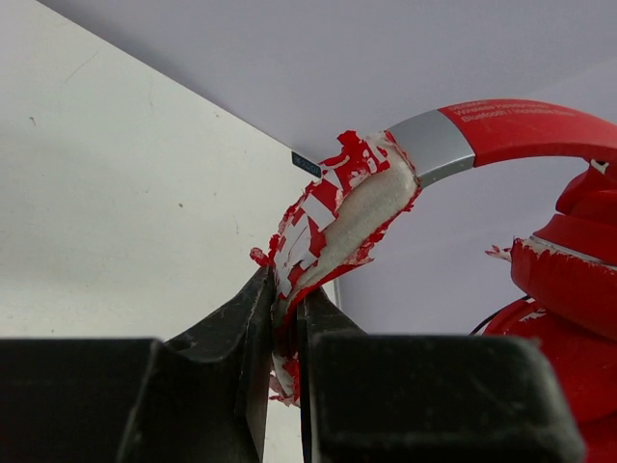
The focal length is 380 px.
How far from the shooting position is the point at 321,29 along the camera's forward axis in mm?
548

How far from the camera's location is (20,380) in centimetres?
3.2

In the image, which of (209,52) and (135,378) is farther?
(209,52)

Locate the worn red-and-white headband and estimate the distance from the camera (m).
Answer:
(333, 217), 0.098 m

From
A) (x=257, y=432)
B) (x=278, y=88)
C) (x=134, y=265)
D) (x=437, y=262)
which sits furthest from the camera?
(x=437, y=262)

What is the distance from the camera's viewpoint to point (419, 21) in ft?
1.791

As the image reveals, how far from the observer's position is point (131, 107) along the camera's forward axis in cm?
53.7

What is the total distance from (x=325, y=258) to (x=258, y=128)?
0.702m

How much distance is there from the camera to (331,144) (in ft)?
2.755

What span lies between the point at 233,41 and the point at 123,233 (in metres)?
0.320

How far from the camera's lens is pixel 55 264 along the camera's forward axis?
411 mm

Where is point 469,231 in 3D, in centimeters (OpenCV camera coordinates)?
(33.3, -0.8, 74.3)

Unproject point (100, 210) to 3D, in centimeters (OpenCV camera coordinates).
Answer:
(-24.8, -3.0, 46.5)

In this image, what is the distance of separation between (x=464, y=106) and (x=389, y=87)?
2.084 ft

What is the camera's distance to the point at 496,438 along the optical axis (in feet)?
0.095

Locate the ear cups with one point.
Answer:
(569, 289)

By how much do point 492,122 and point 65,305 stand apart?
1.475 feet

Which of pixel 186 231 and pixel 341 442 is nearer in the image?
pixel 341 442

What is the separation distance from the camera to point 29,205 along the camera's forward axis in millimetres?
405
